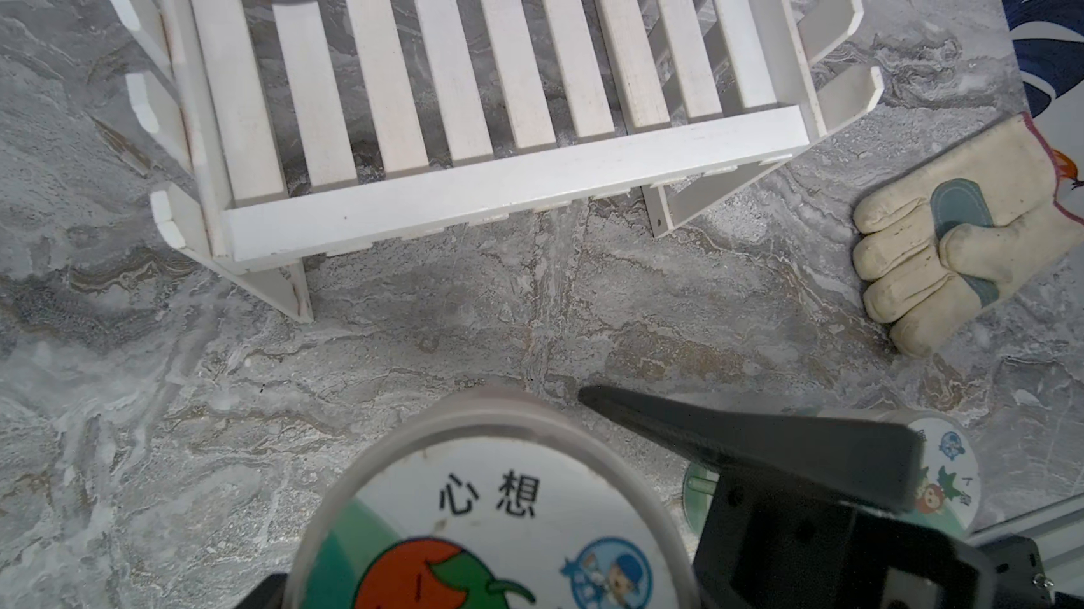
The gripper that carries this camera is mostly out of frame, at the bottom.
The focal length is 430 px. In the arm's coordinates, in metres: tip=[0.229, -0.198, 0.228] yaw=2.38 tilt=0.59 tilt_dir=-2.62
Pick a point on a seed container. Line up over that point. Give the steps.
Seed container: at (492, 581)
Spot straight below the gripper: (491, 600)
Error right in the image ~ -0.002 m
Error up in the image ~ 0.009 m
Image right, in the arm's axes = (cos(yaw), sin(yaw)) = (cos(2.38), sin(2.38)) = (-0.724, 0.690)
Image up, in the arm's axes = (-sin(yaw), cos(yaw)) = (-0.690, -0.724)
Move = error right * image right + error up * image up = -0.002 * (-0.724, 0.690) + 0.009 * (-0.690, -0.724) = (-0.005, -0.008) m
Goal = tip + move = (0.229, -0.198) + (-0.005, -0.008) = (0.224, -0.206) m
Length of the move = sqrt((-0.005)**2 + (-0.008)**2) = 0.009 m
Already lined up (within 0.02 m)? 0.009 < 0.02, so yes
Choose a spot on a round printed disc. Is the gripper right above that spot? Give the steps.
Round printed disc: at (947, 456)
Spot straight below the gripper: (491, 600)
Error right in the image ~ 0.325 m
Error up in the image ~ 0.005 m
Image right, in the arm's axes = (cos(yaw), sin(yaw)) = (cos(2.38), sin(2.38)) = (-0.724, 0.690)
Image up, in the arm's axes = (-sin(yaw), cos(yaw)) = (-0.690, -0.724)
Move = error right * image right + error up * image up = 0.325 * (-0.724, 0.690) + 0.005 * (-0.690, -0.724) = (-0.239, 0.221) m
Goal = tip + move = (0.229, -0.198) + (-0.239, 0.221) = (-0.010, 0.023) m
Length of the move = sqrt((-0.239)**2 + 0.221**2) = 0.326 m
Lined up (within 0.02 m)? 0.326 >= 0.02, so no
